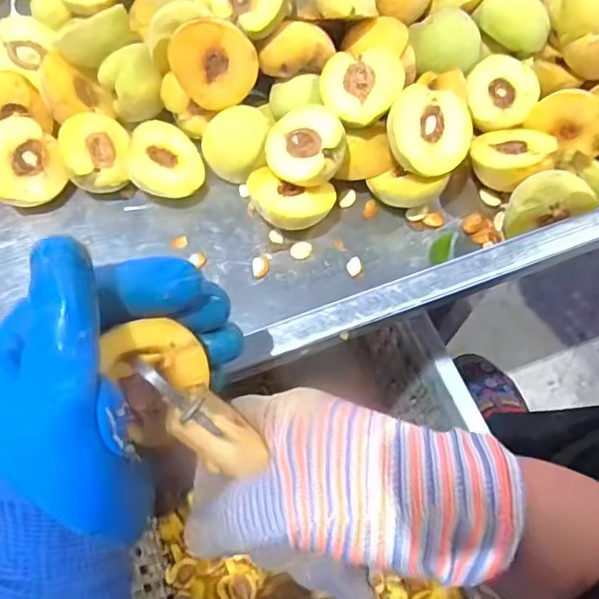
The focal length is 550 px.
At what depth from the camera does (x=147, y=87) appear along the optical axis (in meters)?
0.42

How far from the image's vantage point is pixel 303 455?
21.3 centimetres

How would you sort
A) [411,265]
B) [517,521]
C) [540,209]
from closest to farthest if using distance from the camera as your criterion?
1. [517,521]
2. [540,209]
3. [411,265]

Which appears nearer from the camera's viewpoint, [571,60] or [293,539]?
[293,539]

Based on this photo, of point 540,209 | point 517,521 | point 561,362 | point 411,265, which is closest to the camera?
point 517,521

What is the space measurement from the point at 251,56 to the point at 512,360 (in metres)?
0.61

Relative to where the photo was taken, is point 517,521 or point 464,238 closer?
point 517,521

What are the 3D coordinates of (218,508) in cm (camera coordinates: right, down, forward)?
(-3.2, 8.3, 21.7)

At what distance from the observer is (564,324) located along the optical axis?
81.1 cm

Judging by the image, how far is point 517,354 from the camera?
80.8 centimetres

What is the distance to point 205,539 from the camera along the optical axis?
21.7cm

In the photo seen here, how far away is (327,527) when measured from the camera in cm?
20.0

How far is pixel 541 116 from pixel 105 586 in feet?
1.36

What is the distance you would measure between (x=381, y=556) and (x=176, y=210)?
299 mm

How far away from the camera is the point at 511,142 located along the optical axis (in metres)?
0.41

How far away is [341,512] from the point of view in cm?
19.9

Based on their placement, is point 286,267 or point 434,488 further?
point 286,267

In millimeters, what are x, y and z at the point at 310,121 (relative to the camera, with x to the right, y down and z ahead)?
(8, -125, 386)

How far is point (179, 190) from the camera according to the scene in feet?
1.34

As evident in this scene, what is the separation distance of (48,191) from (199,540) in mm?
297

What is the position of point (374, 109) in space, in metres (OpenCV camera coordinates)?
(0.052, -0.132, 0.379)

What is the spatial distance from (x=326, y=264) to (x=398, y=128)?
0.347 feet

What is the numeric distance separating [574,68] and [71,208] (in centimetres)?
40.4
